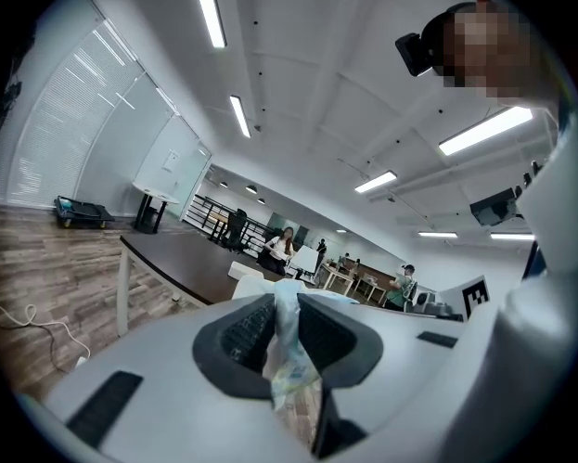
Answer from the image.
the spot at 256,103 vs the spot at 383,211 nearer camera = spot at 256,103
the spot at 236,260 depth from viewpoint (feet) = 4
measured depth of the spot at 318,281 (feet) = 16
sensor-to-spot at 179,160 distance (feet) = 9
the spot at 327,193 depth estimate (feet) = 14
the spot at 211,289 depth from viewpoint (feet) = 2
